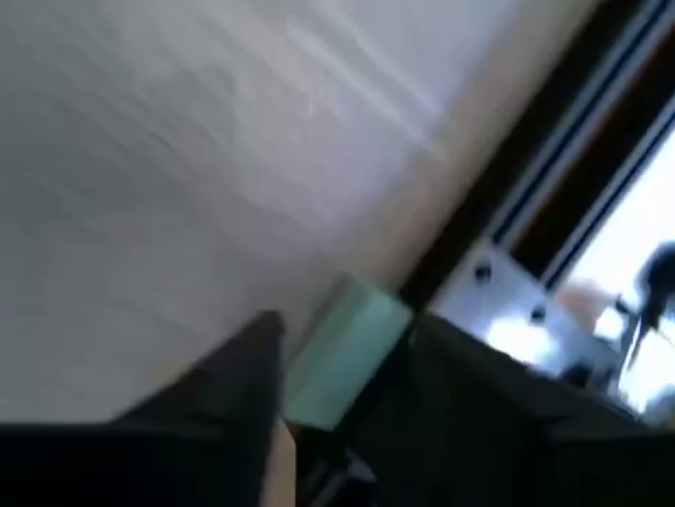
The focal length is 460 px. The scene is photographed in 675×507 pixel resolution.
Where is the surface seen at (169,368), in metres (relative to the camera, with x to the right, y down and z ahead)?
(-0.064, 0.043, 0.168)

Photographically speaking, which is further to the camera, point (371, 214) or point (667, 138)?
point (667, 138)

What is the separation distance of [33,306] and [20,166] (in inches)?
1.73

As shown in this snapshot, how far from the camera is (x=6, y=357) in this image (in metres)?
0.138

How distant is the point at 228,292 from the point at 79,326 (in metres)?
0.051

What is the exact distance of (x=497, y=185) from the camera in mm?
205

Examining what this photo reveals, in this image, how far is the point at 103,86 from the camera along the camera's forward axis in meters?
0.122

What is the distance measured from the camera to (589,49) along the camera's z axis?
20.2 cm

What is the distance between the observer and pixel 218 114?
14.1cm

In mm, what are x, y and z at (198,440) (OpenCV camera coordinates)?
(-15, 20, 48)

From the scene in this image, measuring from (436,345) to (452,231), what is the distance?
118 mm

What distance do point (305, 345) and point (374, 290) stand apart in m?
0.038

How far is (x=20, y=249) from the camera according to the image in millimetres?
128

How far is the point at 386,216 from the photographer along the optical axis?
18.9 cm

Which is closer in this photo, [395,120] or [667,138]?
[395,120]

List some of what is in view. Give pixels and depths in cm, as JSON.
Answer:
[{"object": "teal block", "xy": [345, 371], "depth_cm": 19.5}]

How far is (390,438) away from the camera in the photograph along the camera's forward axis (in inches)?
7.23

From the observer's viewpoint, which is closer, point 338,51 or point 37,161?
point 37,161
